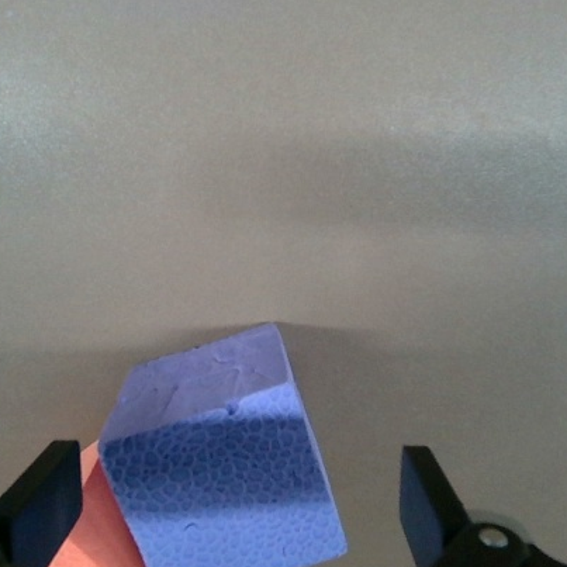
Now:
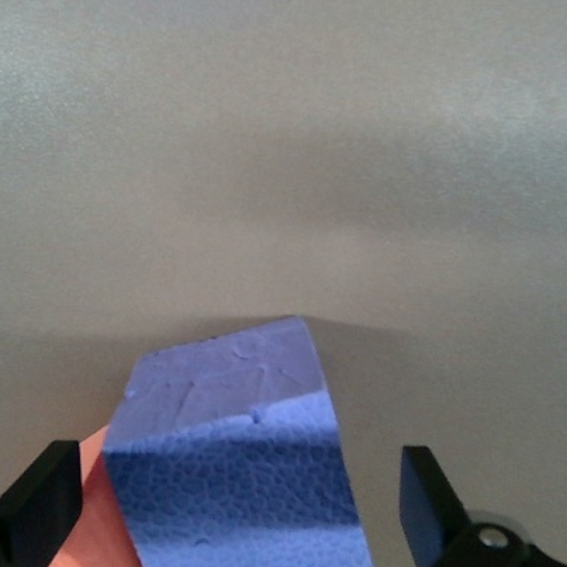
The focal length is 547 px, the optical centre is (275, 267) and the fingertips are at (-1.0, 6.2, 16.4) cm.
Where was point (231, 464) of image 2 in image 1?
[212, 453]
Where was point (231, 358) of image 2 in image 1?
[211, 362]
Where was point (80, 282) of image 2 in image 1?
[74, 303]
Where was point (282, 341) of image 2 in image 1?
[256, 344]
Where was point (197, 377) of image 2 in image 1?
[181, 381]
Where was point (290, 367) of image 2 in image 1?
[261, 366]
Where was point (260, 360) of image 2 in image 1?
[236, 363]
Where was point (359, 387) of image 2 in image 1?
[332, 384]
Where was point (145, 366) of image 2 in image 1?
[136, 376]
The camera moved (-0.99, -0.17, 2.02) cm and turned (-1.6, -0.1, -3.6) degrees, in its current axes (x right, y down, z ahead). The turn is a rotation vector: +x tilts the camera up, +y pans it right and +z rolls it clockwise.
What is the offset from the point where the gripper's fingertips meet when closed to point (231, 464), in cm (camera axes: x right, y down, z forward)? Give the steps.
Same point in image 1: (212, 453)
Lens distortion: small
With the camera's turn undone = (212, 453) rotated by (1.6, 0.1, 3.6) degrees = (203, 432)
Shift in y = 432 - 464 = -32 px
Pixels from centre = 432 - 267 = 165 px
Depth = (focal length · move down - pixels from centre · move ahead) / shift = (547 · (-0.17) - 165 · 2.02) / (-32) = (-92.99 - 333.3) / (-32) = -426.29 / (-32) = 13.3 cm
Right of the camera = (x - centre x) · depth / focal length = (231 - 275) · 13.3 / 547 = -1.1 cm
Down from the camera = (y - centre y) · depth / focal length = (464 - 267) · 13.3 / 547 = 4.8 cm
Offset = (right, down, depth) - fingertips = (-1.1, 4.8, 13.3) - (-1.0, 6.2, 16.4) = (-0.1, -1.4, -3.1) cm
Between the fingers? maybe
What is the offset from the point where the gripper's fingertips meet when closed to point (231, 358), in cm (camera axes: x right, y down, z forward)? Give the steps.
Same point in image 1: (211, 362)
Lens distortion: small
With the camera's turn undone = (211, 362) rotated by (1.6, 0.1, 3.6) degrees = (207, 342)
Shift in x = 207 - 231 = -24 px
Pixels from centre = 207 - 275 = -68 px
Depth = (focal length · move right - pixels from centre · move ahead) / shift = (547 · (-0.99) - (-68) · 2.02) / (-24) = (-541.53 - (-137.36)) / (-24) = -404.17 / (-24) = 16.8 cm
Right of the camera = (x - centre x) · depth / focal length = (231 - 275) · 16.8 / 547 = -1.4 cm
Down from the camera = (y - centre y) · depth / focal length = (358 - 267) · 16.8 / 547 = 2.8 cm
Offset = (right, down, depth) - fingertips = (-1.4, 2.8, 16.8) - (-1.0, 6.2, 16.4) = (-0.4, -3.4, 0.4) cm
Between the fingers? no
